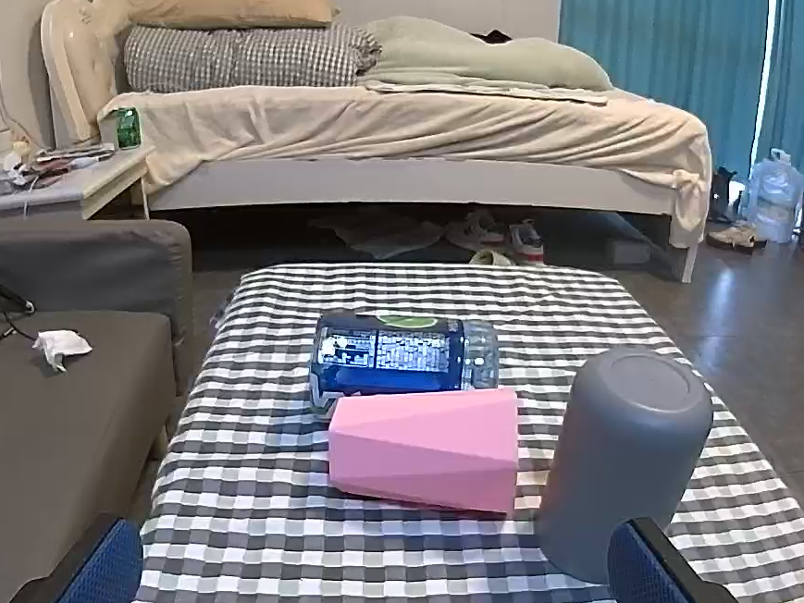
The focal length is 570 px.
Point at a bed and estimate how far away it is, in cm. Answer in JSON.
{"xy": [396, 133], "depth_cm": 157.7}
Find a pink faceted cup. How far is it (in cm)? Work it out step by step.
Position in the image: (424, 452)
Edges: (328, 451), (518, 451)
Apparent size = 518 - 328 = 190 px
True size: about 9.5 cm
Distance from the camera = focal length * true size / apparent size = 570 * 9.5 / 190 = 28.5 cm
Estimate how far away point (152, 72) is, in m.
1.588
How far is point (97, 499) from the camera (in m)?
0.615
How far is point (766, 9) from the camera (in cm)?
254.4
